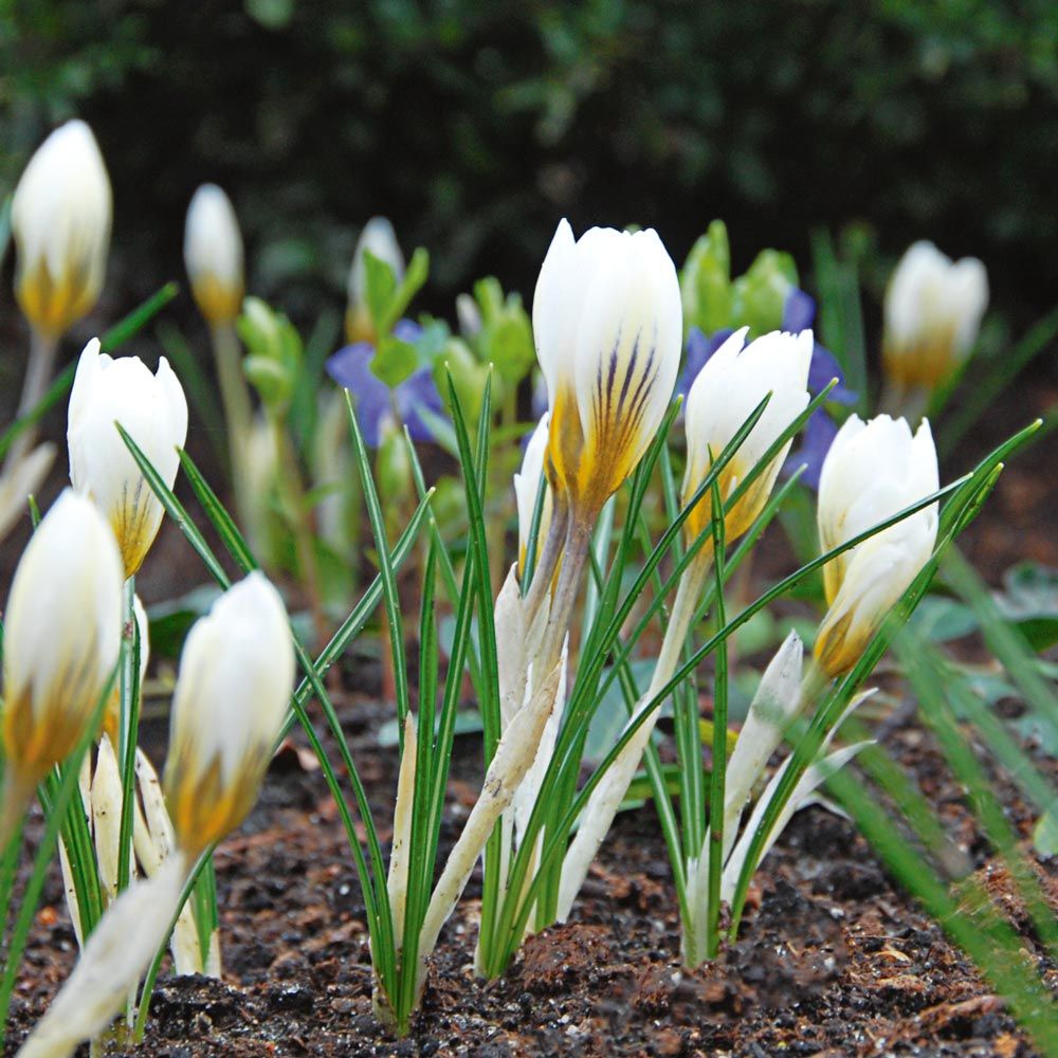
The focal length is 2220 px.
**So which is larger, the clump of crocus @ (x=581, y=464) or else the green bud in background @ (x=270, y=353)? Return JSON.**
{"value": "clump of crocus"}

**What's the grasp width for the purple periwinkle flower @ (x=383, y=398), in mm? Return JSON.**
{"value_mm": 27}

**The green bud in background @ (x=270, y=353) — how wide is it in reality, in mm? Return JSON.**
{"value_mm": 14}

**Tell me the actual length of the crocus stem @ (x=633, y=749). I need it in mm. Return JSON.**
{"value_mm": 58}

